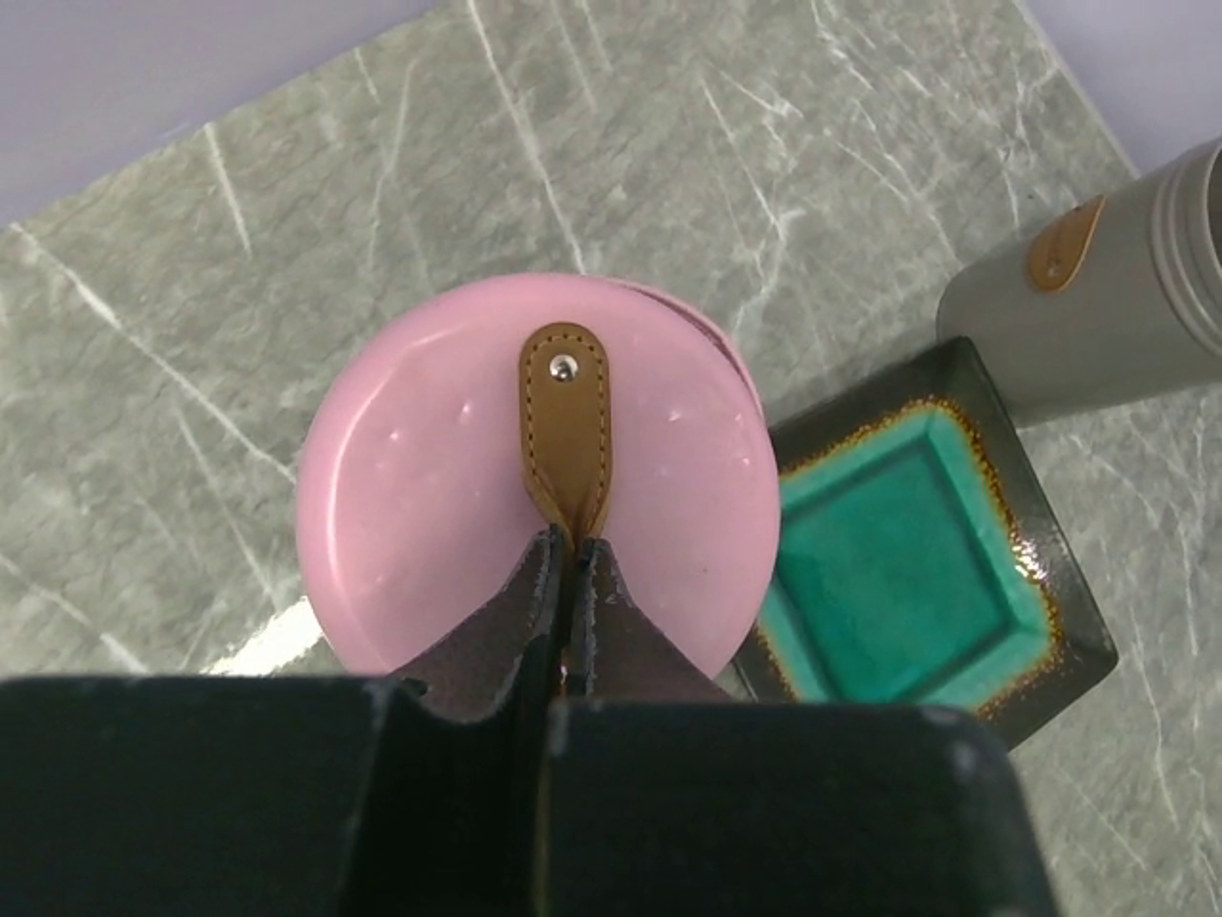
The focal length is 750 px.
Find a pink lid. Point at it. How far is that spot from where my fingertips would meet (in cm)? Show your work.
Where the fingertips would meet: pixel (578, 552), depth: about 14.9 cm
Pink lid: pixel (417, 516), depth: about 15.3 cm
Forward = object depth - fingertip depth = 15.3 - 14.9 = 0.4 cm
Right of the fingertips: about -3.3 cm
Down from the fingertips: about -0.7 cm
Straight-line distance = sqrt(forward^2 + right^2 + down^2) = sqrt(0.4^2 + (-3.3)^2 + (-0.7)^2) = 3.4 cm
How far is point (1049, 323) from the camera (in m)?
0.368
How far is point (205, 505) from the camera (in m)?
0.325
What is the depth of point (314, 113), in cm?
35.9
